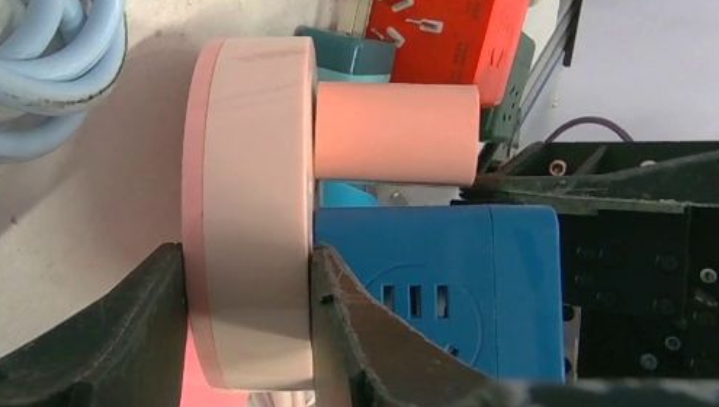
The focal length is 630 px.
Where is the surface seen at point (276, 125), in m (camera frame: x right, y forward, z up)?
(-0.018, 0.137, 0.017)

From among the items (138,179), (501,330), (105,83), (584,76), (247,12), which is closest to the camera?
(105,83)

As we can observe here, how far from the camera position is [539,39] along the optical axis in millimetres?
638

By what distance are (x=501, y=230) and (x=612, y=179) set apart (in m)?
0.054

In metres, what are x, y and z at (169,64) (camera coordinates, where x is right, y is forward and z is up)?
(-0.056, 0.178, 0.041)

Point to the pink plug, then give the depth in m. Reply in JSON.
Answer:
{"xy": [238, 146], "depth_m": 0.134}

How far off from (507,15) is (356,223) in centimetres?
14.5

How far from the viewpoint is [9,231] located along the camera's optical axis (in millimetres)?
145

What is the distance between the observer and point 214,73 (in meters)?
0.140

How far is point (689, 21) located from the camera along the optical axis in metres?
0.710

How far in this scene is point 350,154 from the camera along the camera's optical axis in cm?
16.0

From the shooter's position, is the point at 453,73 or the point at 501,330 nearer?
the point at 501,330

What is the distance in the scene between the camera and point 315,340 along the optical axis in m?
0.088

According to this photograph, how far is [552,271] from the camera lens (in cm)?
16.1

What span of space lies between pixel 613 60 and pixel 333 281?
2.446 feet

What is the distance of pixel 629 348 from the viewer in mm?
247

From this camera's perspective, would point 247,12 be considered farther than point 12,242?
Yes
